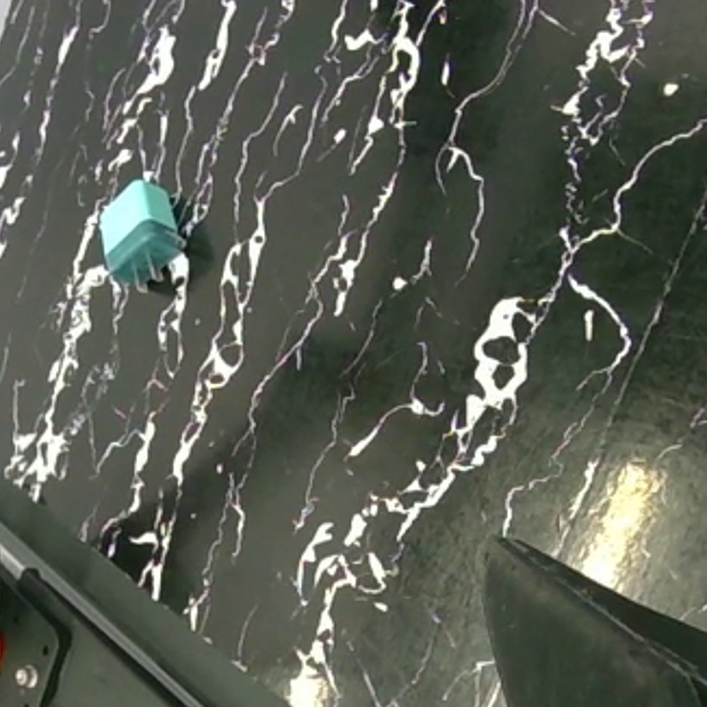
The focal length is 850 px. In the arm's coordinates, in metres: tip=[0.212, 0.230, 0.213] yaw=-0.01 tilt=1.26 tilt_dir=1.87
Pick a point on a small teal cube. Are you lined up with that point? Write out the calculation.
Small teal cube: pixel (139, 235)
Going straight down, the gripper lands at: (651, 612)
Gap right in the image ≈ -0.237 m
Gap up in the image ≈ 0.221 m
Image right, in the arm's axes = (cos(yaw), sin(yaw)) = (cos(-0.01), sin(-0.01)) = (1.000, -0.010)
Image up, in the arm's axes = (-sin(yaw), cos(yaw)) = (0.010, 1.000)
Move = gap right × image right + gap up × image up = -0.237 × (1.000, -0.010) + 0.221 × (0.010, 1.000) = (-0.235, 0.223) m
Target = tip + move = (0.212, 0.230) + (-0.235, 0.223) = (-0.023, 0.453) m
Length of the move = √((-0.235)² + 0.223²) = 0.324 m
Lined up (within 0.02 m)? 0.324 ≥ 0.02, so no
